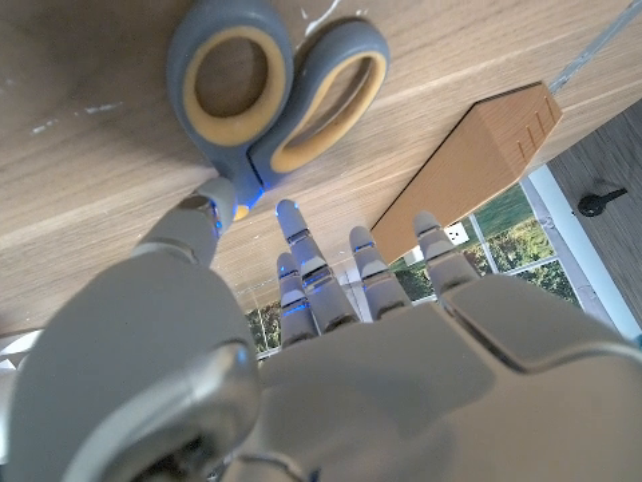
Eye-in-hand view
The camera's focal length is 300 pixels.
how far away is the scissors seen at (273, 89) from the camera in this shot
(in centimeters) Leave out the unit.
11.5
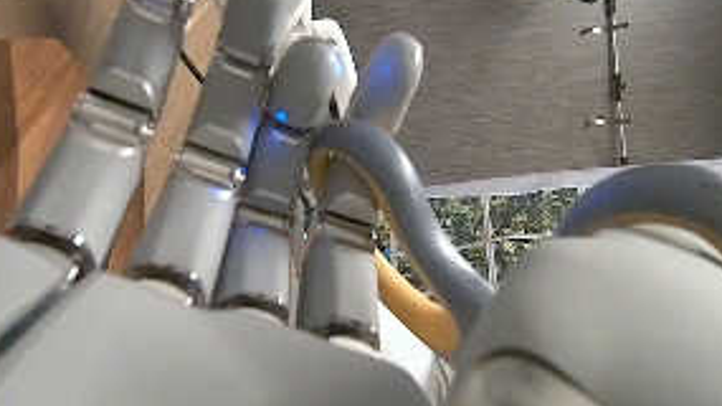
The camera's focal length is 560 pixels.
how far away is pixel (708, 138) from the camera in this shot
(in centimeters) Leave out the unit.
203.0
